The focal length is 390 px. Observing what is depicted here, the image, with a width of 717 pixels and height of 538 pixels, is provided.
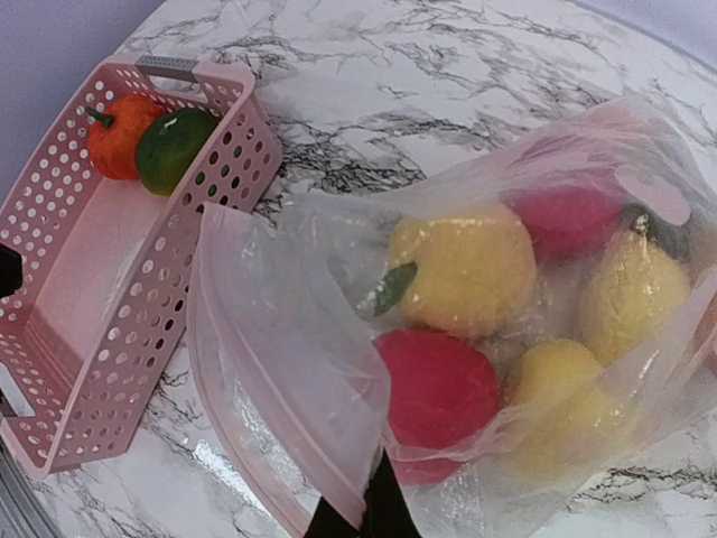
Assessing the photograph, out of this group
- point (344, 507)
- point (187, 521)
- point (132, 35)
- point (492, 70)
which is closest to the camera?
point (344, 507)

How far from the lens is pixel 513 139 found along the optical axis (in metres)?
0.256

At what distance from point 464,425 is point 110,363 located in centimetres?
19.7

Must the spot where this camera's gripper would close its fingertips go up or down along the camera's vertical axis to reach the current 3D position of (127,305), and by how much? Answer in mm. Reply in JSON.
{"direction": "up", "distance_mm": 29}

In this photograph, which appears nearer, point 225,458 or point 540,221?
point 540,221

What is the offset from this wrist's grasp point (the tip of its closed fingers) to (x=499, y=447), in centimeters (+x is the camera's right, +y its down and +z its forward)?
(7.4, 4.2, 7.9)

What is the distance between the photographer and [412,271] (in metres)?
0.186

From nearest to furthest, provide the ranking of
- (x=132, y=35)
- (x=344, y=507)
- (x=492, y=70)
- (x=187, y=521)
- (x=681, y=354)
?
(x=344, y=507), (x=681, y=354), (x=187, y=521), (x=492, y=70), (x=132, y=35)

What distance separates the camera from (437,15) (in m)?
0.315

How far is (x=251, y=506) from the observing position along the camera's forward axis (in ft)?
0.695

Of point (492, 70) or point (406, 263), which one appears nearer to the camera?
point (406, 263)

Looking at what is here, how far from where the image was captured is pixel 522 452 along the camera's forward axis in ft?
0.564

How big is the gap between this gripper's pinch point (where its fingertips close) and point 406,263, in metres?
0.111

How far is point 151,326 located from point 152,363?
3.4 cm

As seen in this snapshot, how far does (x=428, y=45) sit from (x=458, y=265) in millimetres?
233

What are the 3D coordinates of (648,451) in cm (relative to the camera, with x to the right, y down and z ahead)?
(18.7, 11.6, 17.2)

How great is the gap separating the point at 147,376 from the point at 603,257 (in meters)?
0.293

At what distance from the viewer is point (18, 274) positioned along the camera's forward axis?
0.113m

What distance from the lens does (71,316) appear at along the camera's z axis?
11.30 inches

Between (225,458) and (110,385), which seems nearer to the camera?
(110,385)

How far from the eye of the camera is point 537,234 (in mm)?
196

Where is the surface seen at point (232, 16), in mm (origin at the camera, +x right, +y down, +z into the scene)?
(-141, -299, 382)

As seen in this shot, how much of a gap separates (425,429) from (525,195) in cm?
14.0

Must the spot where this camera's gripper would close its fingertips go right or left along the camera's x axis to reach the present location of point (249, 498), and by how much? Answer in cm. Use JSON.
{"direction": "left", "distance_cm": 6.8}

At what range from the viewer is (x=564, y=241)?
19.2 centimetres

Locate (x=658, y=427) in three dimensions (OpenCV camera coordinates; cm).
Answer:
(19.2, 10.1, 17.3)
